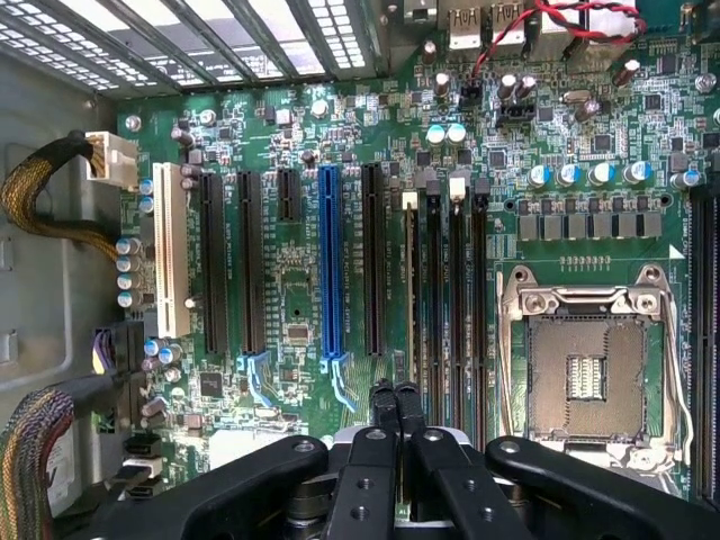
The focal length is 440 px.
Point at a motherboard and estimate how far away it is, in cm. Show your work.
Pixel: (476, 239)
Opposite edges: (119, 263), (691, 266)
Size in pixels = √((691 − 119)² + (266 − 263)²) = 572 px
Real size ≈ 27.1 cm
Depth = focal length × real size / size in pixels = 440 × 27.1 / 572 = 20.8 cm
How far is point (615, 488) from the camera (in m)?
0.084
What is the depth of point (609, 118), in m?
0.196
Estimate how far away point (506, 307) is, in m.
0.203
